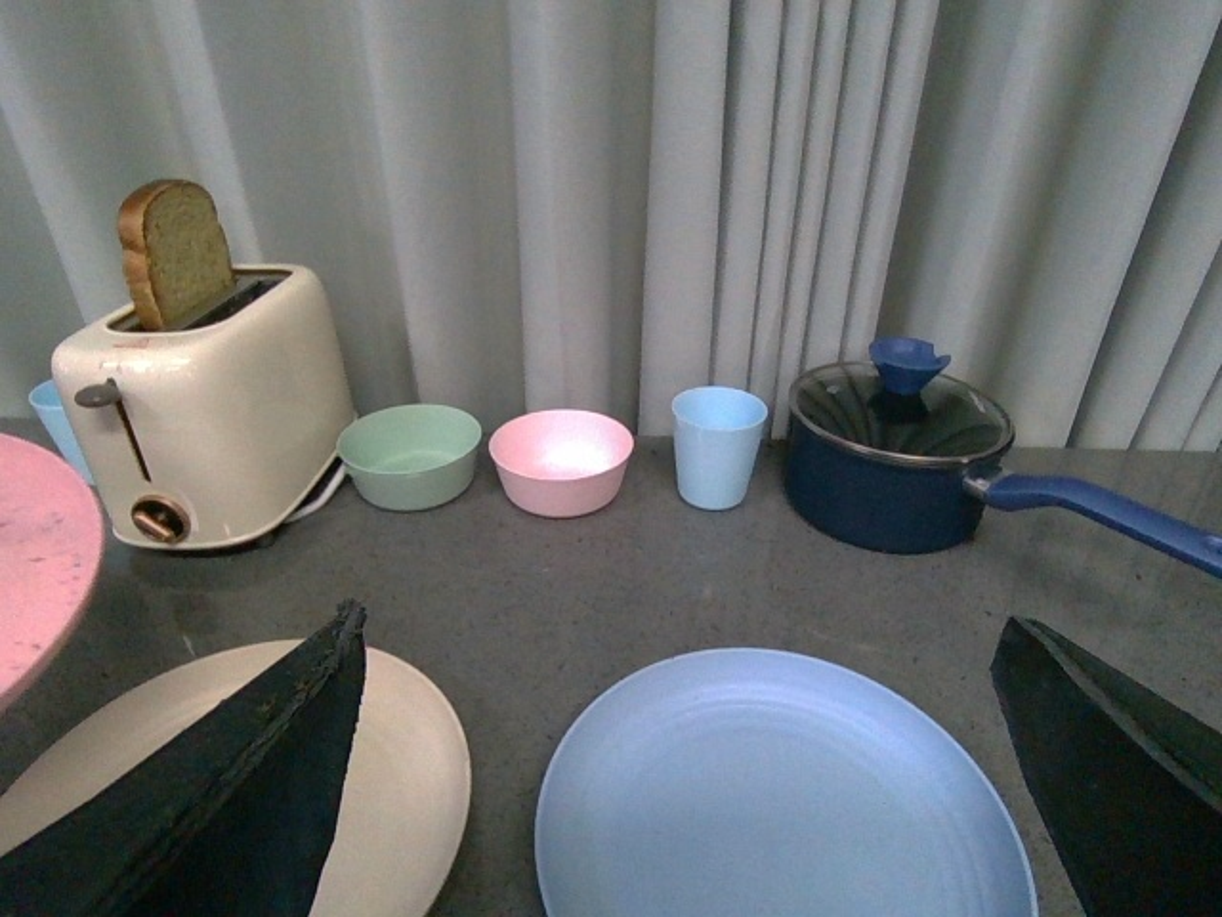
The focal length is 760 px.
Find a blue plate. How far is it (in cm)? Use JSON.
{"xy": [783, 791], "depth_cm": 39.3}
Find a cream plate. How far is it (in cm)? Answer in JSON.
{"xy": [411, 747], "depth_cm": 39.8}
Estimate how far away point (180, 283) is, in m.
0.55
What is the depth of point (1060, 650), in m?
0.09
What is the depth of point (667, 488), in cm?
65.3
